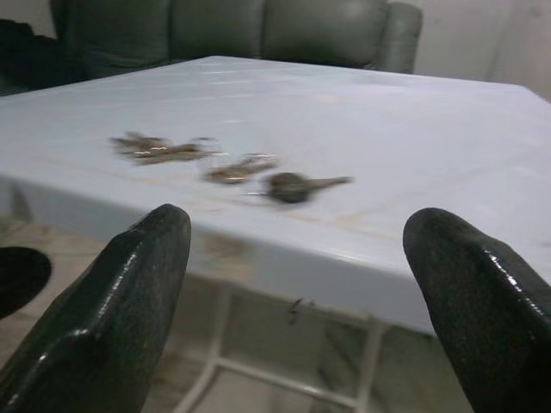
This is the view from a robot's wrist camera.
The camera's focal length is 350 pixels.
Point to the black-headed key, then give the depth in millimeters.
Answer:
(297,186), 257 millimetres
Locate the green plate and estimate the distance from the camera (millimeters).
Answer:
can't see any green plate
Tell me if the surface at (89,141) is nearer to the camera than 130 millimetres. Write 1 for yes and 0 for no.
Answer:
0
